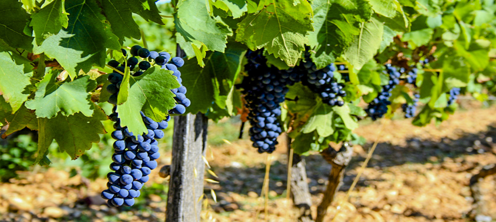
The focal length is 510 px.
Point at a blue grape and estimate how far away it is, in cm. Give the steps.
Position in the image: (132, 143)
Edges: (122, 204), (153, 51)
Apparent span = √((153 - 122)² + (204 - 51)²) = 156 px
Physical span ≈ 20.4 cm
Distance = focal length · physical span / apparent span = 510 · 20.4 / 156 = 66.7 cm
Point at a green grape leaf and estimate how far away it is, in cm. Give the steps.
Position in the image: (62, 96)
Edges: (25, 101), (95, 87)
Apparent span = √((95 - 25)² + (101 - 87)²) = 71 px
Physical span ≈ 8.9 cm
Distance = focal length · physical span / apparent span = 510 · 8.9 / 71 = 63.9 cm
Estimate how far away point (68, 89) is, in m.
0.643
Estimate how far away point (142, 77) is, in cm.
64.0
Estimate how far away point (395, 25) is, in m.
0.938
